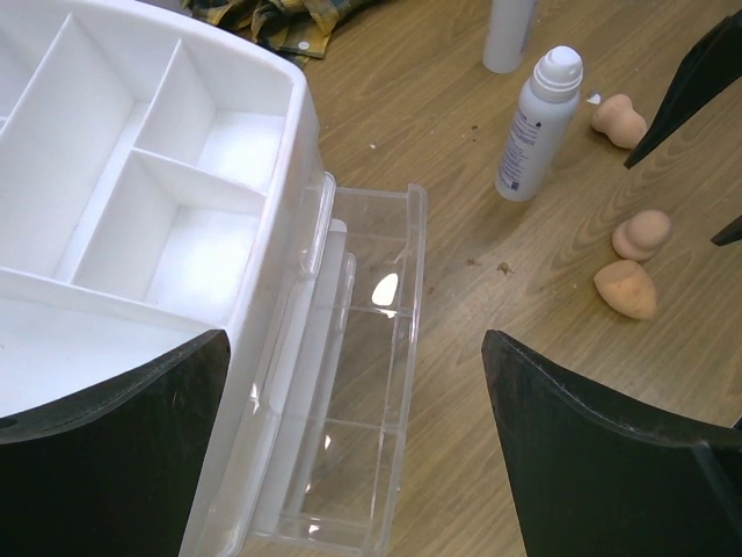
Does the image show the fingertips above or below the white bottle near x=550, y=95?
Below.
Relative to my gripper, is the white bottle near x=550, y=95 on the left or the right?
Right.
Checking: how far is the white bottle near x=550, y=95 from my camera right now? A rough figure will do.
32 cm.
